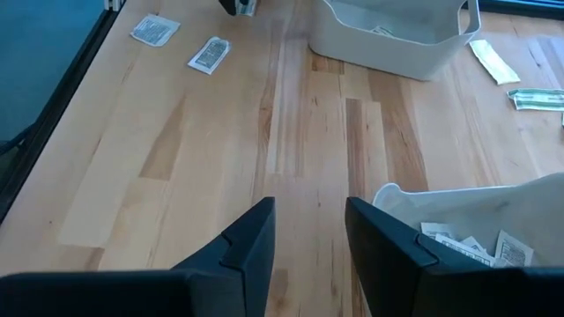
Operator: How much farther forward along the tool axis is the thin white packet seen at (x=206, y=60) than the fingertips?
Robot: It's 28.6 cm.
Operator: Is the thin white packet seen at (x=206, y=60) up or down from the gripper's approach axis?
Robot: It's up.
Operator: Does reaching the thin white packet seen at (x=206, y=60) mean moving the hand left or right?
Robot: Left, no doubt.
